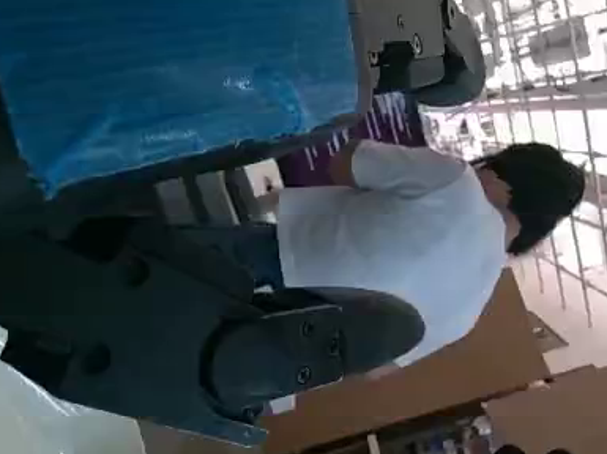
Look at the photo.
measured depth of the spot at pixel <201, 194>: 58.3 inches.
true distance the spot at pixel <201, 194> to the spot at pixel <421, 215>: 22.0 inches.
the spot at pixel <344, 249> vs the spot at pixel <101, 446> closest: The spot at pixel <101, 446>.
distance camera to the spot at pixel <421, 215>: 45.9 inches.
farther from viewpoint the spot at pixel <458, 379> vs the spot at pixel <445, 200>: The spot at pixel <458, 379>.
